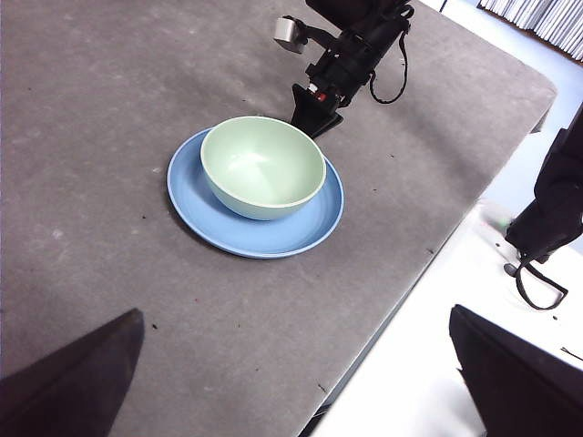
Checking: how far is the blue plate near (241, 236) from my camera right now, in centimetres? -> The camera is 43.7 cm from the blue plate near (241, 236).
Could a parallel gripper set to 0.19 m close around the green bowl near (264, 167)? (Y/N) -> Y
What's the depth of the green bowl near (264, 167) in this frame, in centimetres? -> Approximately 50.2 cm.
